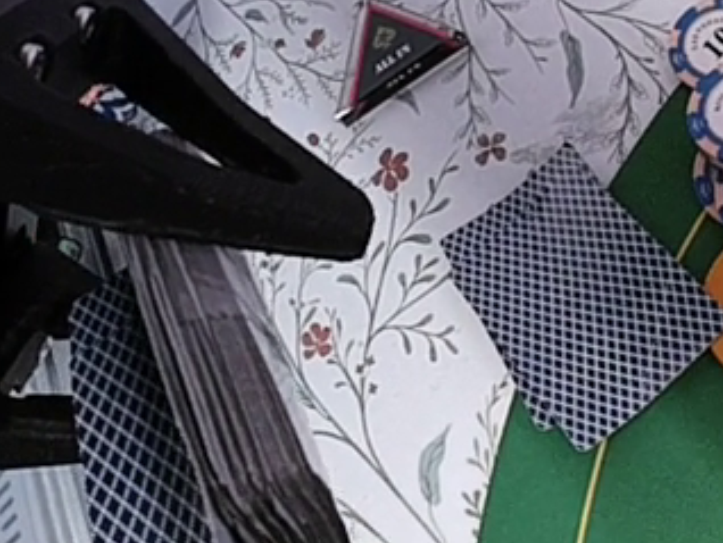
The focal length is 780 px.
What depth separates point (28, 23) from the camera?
0.366 ft

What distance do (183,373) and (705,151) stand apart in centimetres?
18.8

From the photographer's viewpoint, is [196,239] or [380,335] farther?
[380,335]

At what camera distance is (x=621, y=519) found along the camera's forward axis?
0.730ft

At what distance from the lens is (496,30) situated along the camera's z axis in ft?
1.023

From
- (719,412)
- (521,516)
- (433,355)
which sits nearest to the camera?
(719,412)

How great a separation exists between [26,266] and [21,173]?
7.6 centimetres

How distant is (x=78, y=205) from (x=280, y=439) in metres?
0.047

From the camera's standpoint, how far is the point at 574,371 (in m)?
0.241

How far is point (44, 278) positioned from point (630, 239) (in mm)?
179

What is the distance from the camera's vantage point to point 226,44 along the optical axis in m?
0.421

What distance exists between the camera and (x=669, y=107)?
0.254 metres

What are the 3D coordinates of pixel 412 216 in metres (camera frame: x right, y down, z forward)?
(0.020, -0.022, 0.308)

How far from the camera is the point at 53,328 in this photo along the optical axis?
17.0 cm

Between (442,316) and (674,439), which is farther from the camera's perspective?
(442,316)

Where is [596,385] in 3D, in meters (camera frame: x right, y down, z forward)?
(0.074, 0.036, 0.235)

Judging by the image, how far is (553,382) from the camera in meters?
0.242

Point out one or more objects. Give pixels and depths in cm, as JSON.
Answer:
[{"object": "black triangular marker", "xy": [399, 57], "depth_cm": 32.9}]
